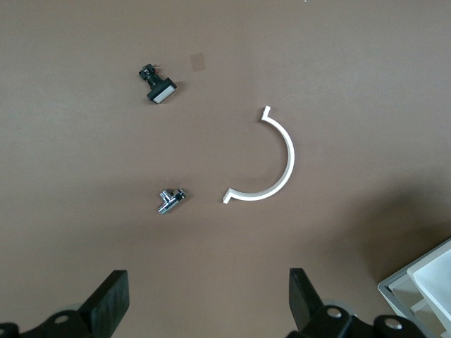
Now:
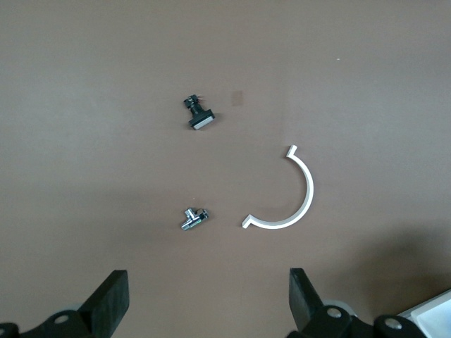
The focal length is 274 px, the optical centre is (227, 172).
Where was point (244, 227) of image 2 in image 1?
[225, 202]
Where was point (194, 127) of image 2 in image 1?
[154, 100]
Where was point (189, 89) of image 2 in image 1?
[142, 58]
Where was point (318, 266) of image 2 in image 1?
[309, 233]
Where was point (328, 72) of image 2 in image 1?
[295, 17]
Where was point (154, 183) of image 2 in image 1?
[122, 168]
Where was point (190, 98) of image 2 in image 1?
[145, 69]
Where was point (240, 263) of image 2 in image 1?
[227, 241]
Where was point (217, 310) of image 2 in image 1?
[210, 292]
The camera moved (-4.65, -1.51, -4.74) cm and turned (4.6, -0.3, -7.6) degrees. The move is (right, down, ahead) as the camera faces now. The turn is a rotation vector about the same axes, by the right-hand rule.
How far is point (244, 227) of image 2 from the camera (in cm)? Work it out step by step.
Match in image 1: (225, 202)
Lens distortion: small
Corrected for the turn = (225, 202) rotated by (-4.6, 0.3, 7.6) degrees = (221, 224)
Disparity in x = 221 − 244 = -23 px
Pixels from centre = 221 − 227 = -6 px
Depth = (focal length × move right − pixels from centre × move ahead) ÷ disparity = (274 × (-4.65) − (-6) × (-4.74)) ÷ (-23) = (-1274.1 − 28.44) ÷ (-23) = -1302.54 ÷ (-23) = 56.6 cm
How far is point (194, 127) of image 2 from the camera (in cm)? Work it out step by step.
Match in image 1: (154, 100)
Lens distortion: small
Corrected for the turn = (154, 100) rotated by (-4.6, 0.3, 7.6) degrees = (165, 114)
Disparity in x = 165 − 194 = -29 px
Pixels from centre = 165 − 227 = -62 px
Depth = (focal length × move right − pixels from centre × move ahead) ÷ disparity = (274 × (-4.65) − (-62) × (-4.74)) ÷ (-29) = (-1274.1 − 293.88) ÷ (-29) = -1567.98 ÷ (-29) = 54.1 cm
